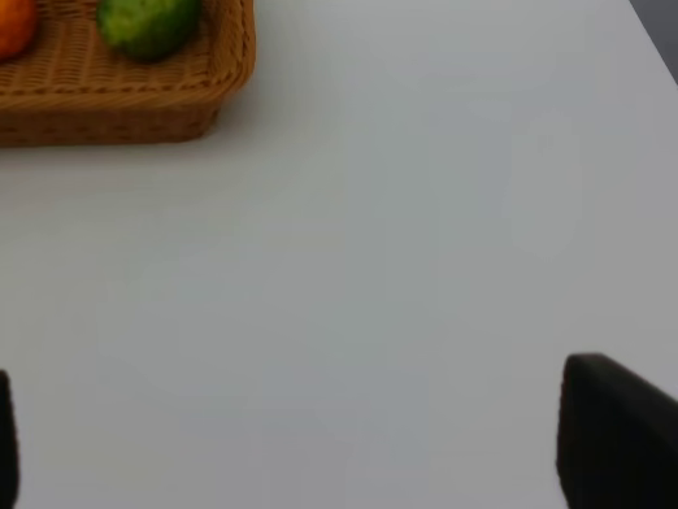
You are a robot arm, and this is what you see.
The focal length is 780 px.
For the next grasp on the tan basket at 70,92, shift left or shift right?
Left

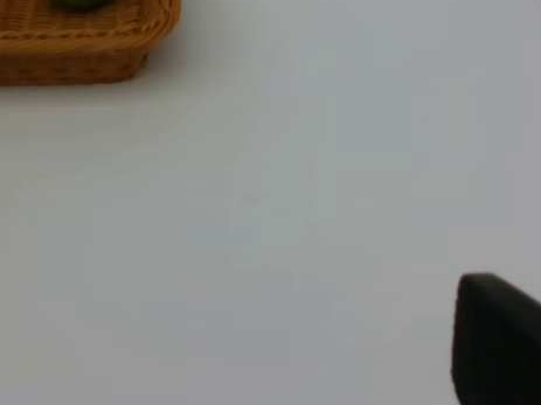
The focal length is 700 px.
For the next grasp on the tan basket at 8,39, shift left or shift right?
Left

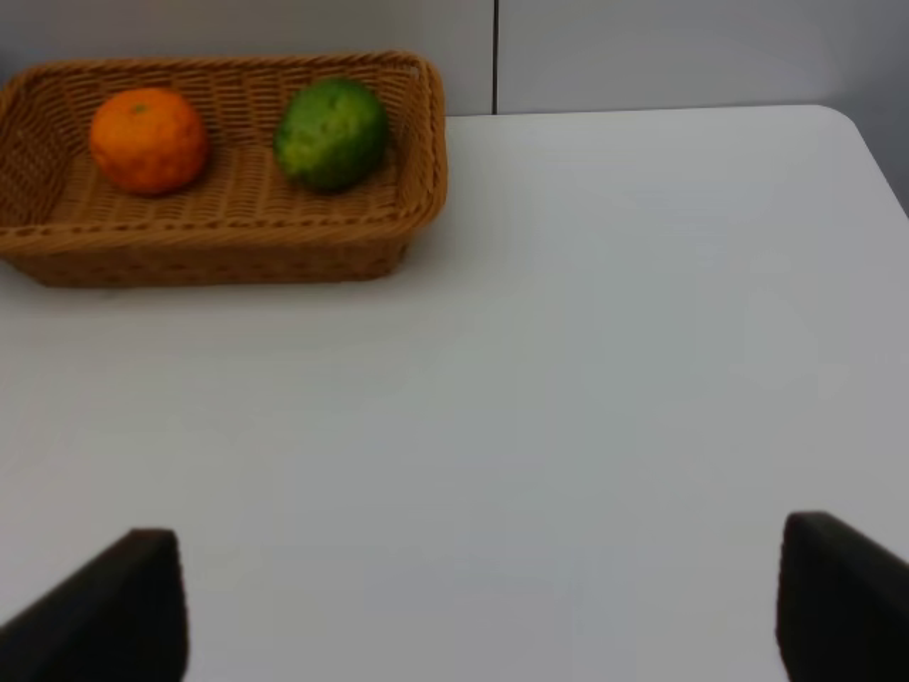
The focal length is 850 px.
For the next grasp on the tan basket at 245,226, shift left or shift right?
Left

